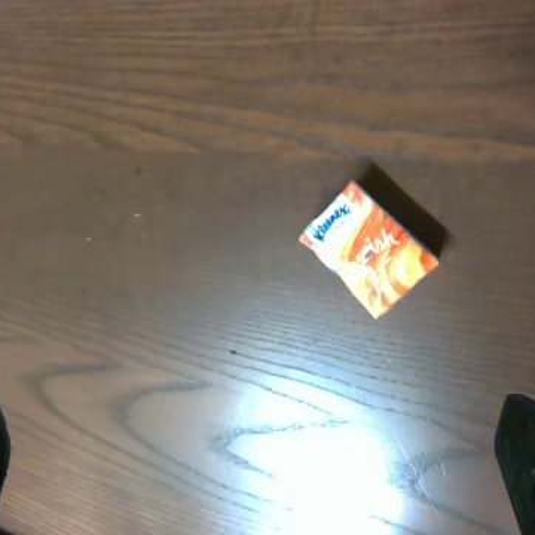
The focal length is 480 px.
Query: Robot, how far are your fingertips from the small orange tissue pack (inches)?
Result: 8.6 in
